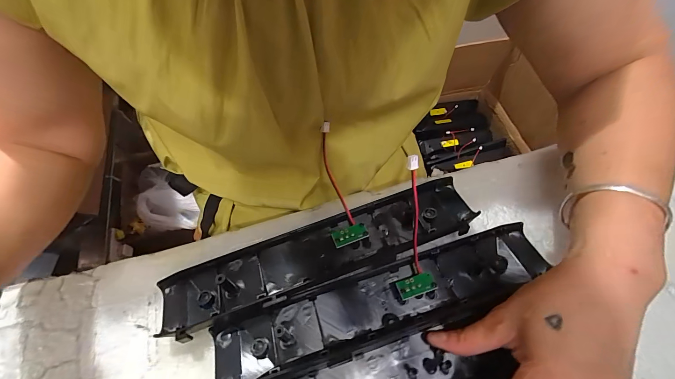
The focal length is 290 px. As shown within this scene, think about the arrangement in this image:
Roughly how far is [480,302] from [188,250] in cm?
26.1

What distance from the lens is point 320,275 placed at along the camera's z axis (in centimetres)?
25.8

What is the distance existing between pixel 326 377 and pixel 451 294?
0.389 feet

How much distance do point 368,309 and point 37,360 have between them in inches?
10.57

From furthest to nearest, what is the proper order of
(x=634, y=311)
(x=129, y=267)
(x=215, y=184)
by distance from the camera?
(x=215, y=184), (x=129, y=267), (x=634, y=311)

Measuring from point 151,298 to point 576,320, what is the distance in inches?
12.23

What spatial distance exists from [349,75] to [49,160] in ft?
0.85

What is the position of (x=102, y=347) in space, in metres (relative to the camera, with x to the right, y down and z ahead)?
(-0.191, 0.129, 0.238)

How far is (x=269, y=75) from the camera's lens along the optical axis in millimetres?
186

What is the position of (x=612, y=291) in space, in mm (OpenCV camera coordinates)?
(156, 58, 167)

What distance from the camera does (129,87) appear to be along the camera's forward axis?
0.590 ft

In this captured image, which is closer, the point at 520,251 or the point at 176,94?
the point at 176,94

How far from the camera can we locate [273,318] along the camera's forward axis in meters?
0.24

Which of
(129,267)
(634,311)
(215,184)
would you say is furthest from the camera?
(215,184)

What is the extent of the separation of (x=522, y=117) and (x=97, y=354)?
1.08 m

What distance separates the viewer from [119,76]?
6.88 inches

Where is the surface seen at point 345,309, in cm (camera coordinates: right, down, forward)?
(0.6, 10.0, 24.4)

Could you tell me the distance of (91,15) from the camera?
15.4cm

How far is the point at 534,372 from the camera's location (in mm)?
161

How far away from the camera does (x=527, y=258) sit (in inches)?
9.72

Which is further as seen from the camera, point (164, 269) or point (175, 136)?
point (175, 136)

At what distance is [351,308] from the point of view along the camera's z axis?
0.24 m

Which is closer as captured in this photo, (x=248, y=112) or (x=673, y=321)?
(x=248, y=112)
